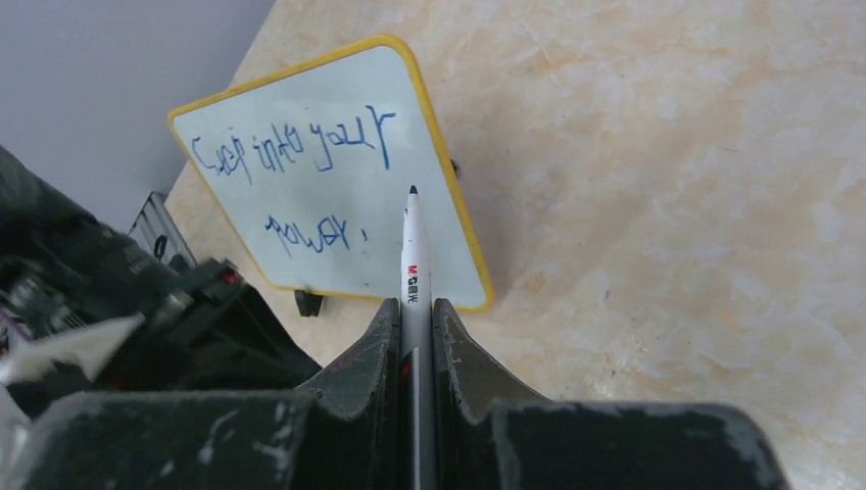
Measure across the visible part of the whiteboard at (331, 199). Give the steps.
Real size ≈ 20.7 cm
Endpoints: (284, 71), (367, 297)
Size in pixels = sqrt((367 - 284)^2 + (297 - 71)^2) = 241 px
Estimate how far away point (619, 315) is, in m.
0.316
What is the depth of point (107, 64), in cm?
69.0
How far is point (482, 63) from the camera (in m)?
0.448
